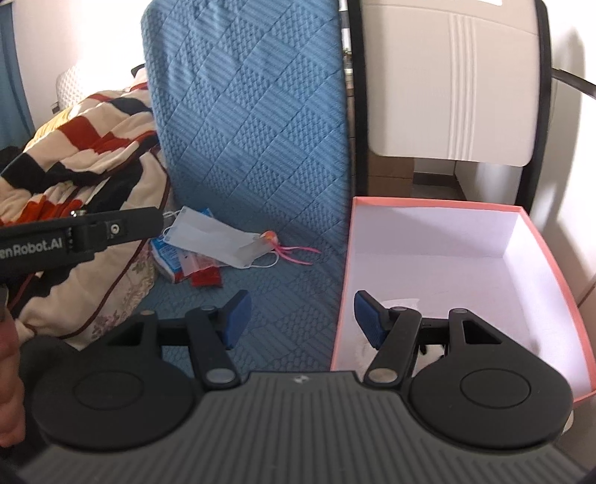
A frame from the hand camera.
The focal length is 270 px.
Operator: From where this photo was taken, how far away is the pink box near [397, 273]?
Robot: Estimated at 17.3 inches.
Operator: quick check: the pink-tasselled trinket near [276, 242] or the blue quilted cover near [253, 123] closer to cam?
Robot: Should be the blue quilted cover.
Operator: distance camera the spot at [217, 241]
Robot: That's 20.3 inches.
